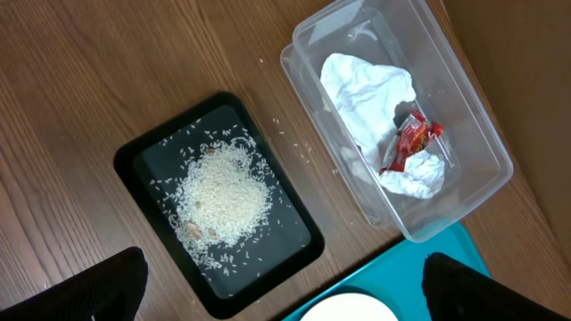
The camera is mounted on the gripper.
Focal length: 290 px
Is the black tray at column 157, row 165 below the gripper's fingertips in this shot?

no

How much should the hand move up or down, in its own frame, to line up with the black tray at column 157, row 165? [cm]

11.4 down

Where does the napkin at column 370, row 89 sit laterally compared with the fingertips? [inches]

4.9 to the right

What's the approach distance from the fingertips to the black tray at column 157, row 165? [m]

0.296

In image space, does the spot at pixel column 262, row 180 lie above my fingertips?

yes

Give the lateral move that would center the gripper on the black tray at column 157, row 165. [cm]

18.4 to the left

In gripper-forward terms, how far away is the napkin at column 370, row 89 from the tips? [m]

0.362

